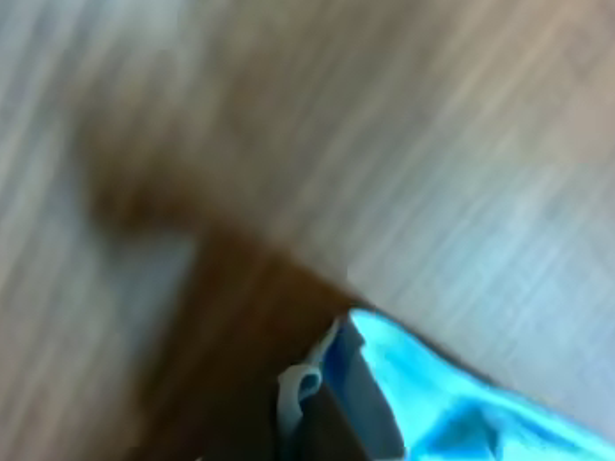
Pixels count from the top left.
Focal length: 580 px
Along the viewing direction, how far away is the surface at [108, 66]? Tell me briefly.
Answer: Measured from the camera, the surface at [108, 66] is 5.6 in away.
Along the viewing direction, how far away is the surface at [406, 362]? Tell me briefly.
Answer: The camera sees the surface at [406, 362] at a depth of 7.2 in.
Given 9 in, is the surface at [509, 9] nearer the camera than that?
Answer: yep
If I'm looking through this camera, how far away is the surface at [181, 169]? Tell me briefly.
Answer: The camera sees the surface at [181, 169] at a depth of 6.0 in.
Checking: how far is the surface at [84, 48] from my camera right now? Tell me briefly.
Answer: In this image, the depth of the surface at [84, 48] is roughly 5.5 in.
